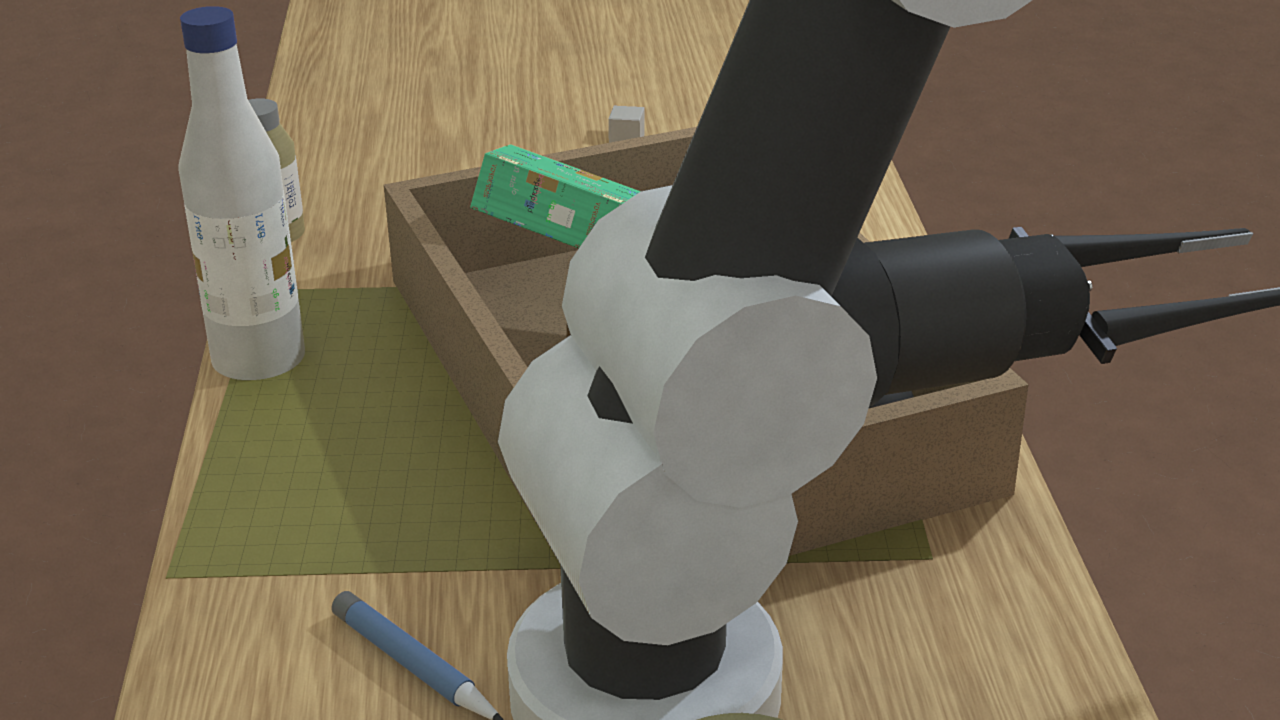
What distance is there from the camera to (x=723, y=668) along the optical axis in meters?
0.81

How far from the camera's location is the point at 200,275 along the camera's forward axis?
1066 mm

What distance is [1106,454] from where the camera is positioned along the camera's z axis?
2.25 metres

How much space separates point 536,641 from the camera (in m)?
0.83

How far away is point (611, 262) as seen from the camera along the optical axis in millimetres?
743

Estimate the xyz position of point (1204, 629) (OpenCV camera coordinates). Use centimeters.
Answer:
(64.0, 30.6, 195.8)

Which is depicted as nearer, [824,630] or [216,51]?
[824,630]

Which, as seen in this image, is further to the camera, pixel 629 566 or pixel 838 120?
pixel 629 566

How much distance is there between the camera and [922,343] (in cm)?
75.2

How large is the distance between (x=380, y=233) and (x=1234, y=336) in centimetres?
161.7

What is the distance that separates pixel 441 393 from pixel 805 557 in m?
0.27

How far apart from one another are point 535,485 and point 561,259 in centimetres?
47.4

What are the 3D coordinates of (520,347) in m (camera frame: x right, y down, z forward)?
(-0.077, -0.008, 1.119)

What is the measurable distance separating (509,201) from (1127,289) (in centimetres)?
173.1

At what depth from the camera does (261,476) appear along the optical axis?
39.61 inches

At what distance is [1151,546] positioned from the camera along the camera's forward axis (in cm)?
208.6
